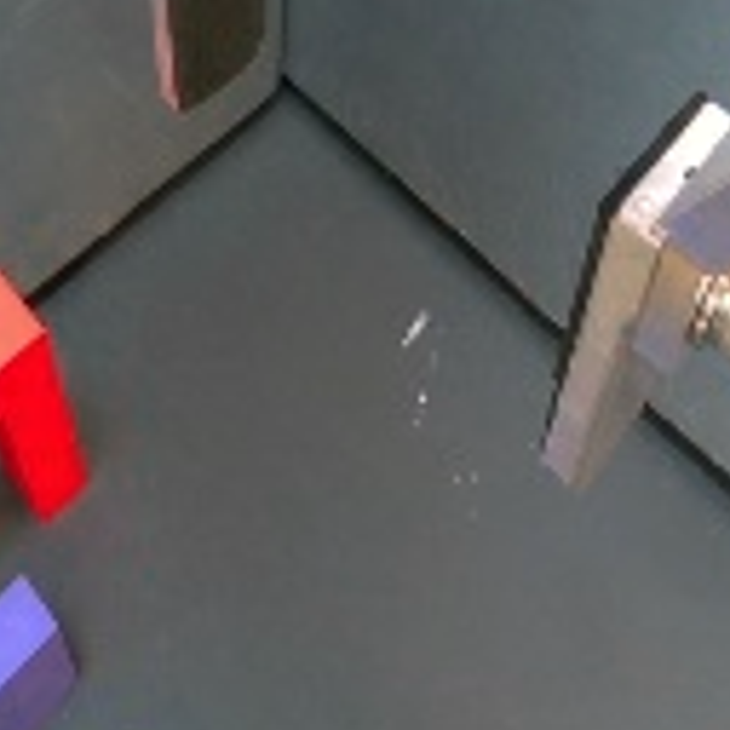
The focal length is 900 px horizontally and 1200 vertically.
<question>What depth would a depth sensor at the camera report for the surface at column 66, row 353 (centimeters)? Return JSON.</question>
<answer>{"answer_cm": 36.3}</answer>
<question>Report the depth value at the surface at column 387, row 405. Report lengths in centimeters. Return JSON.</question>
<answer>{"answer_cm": 35.9}</answer>
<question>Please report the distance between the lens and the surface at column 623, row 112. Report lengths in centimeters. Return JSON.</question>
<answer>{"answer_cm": 36.4}</answer>
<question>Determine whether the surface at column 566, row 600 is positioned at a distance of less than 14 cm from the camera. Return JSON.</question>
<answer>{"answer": false}</answer>
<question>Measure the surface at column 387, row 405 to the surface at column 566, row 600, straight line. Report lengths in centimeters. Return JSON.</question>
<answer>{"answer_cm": 8.9}</answer>
